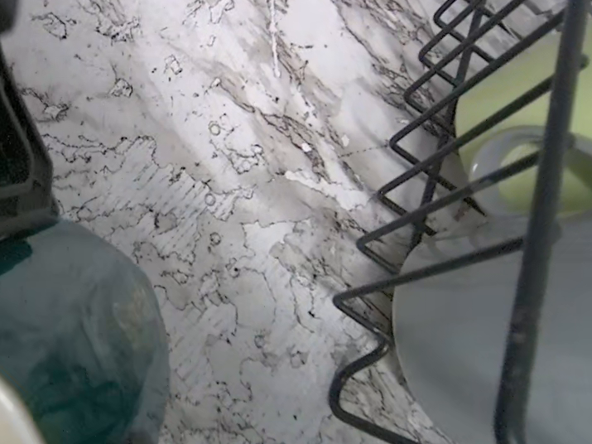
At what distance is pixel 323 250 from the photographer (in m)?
0.274

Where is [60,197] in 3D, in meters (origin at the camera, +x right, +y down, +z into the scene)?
(-0.089, -0.008, 0.203)

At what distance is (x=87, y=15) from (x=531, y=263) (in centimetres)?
17.7

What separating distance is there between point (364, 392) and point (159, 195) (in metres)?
0.119

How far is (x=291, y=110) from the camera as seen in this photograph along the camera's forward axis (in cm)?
27.9

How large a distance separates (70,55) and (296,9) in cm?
12.5

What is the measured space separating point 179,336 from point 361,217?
109 millimetres

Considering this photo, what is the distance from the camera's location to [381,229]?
290 mm

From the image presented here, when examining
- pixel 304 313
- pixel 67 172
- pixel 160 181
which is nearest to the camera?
pixel 67 172

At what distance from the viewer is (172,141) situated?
0.779 ft

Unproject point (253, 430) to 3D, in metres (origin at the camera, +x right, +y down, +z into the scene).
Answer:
(-0.019, 0.076, 0.238)

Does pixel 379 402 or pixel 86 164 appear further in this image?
pixel 379 402

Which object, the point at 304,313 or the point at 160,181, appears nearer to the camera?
the point at 160,181

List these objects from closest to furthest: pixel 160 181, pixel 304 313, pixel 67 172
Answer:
pixel 67 172 < pixel 160 181 < pixel 304 313

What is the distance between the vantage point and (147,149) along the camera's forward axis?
0.754 ft

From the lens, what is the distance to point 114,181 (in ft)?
0.716

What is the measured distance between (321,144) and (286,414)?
0.378ft

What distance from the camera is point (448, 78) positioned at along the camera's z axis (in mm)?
341

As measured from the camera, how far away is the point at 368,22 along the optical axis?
320mm

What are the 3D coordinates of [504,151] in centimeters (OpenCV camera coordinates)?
(7.8, -2.9, 27.0)

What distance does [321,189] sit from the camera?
0.280 m

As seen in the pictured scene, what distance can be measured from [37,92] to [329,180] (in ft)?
0.468
